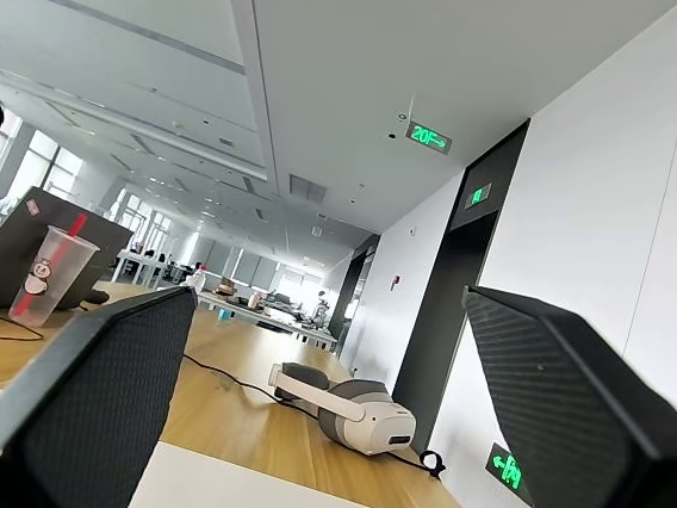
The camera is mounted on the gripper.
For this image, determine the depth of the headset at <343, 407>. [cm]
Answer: 55 centimeters from the camera.
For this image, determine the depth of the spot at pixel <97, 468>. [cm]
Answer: 6 centimeters from the camera.
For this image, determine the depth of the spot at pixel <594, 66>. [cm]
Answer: 187 centimeters from the camera.
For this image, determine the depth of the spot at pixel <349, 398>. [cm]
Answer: 57 centimeters from the camera.
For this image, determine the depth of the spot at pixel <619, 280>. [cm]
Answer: 121 centimeters from the camera.
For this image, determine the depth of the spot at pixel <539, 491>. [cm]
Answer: 7 centimeters from the camera.
